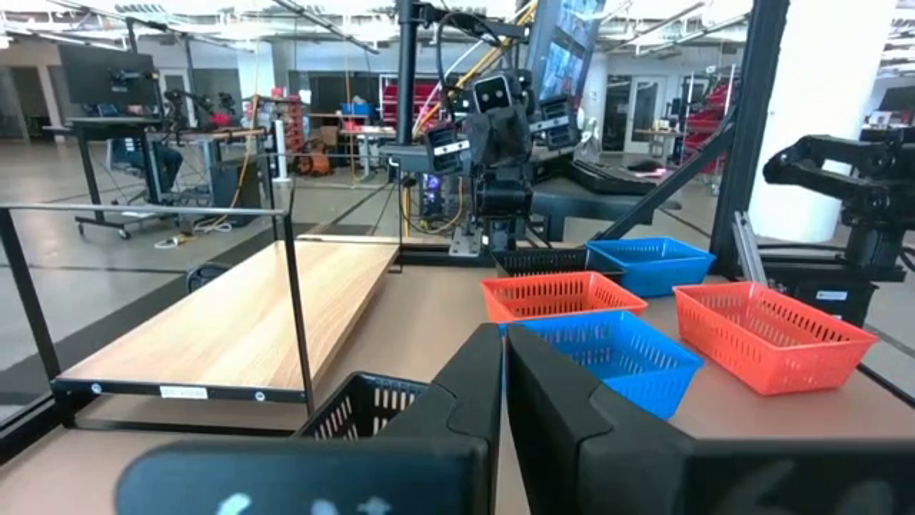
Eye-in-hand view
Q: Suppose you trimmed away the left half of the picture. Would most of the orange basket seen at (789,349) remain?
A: Yes
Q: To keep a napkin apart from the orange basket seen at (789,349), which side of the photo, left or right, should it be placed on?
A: Left
